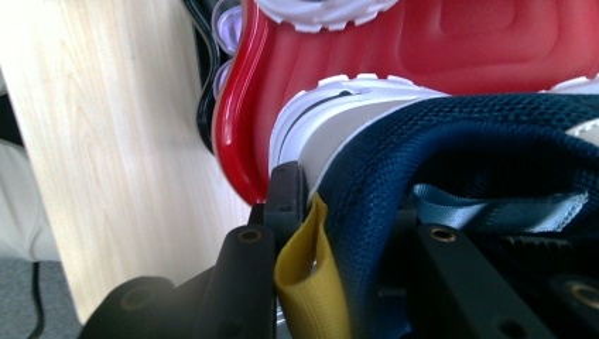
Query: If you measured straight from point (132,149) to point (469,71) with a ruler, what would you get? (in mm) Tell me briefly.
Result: Approximately 439 millimeters.
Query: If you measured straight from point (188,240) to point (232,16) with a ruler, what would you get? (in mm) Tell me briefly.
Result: Approximately 345 millimeters.
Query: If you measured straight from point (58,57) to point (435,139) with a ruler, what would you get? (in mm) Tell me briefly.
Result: Approximately 491 millimeters.
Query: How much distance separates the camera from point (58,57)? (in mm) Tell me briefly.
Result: It's 398 millimeters away.
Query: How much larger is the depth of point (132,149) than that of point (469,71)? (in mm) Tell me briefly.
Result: Something like 282 millimeters.
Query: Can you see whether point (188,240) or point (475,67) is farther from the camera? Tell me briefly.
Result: Point (188,240) is more distant.
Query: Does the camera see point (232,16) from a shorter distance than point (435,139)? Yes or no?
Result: no
